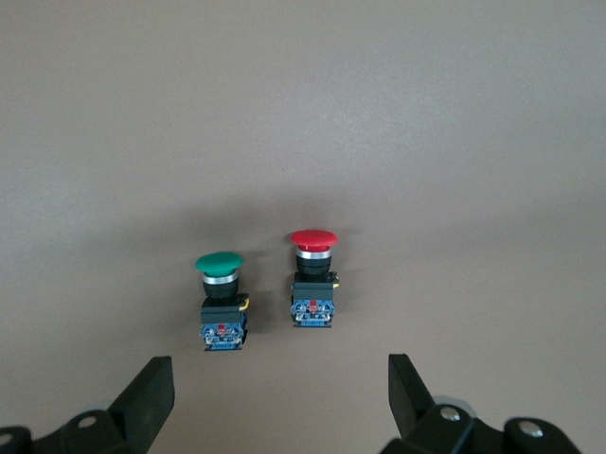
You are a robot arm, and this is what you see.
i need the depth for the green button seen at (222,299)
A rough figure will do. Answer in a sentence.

The estimated depth of the green button seen at (222,299) from the camera is 31 cm.

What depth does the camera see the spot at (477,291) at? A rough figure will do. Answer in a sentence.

The spot at (477,291) sits 33 cm from the camera.

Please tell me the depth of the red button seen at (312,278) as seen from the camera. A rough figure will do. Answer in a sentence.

Judging by eye, the red button seen at (312,278) is 31 cm from the camera.

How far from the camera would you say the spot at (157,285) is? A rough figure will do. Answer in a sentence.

The camera's distance to the spot at (157,285) comes out to 33 cm.

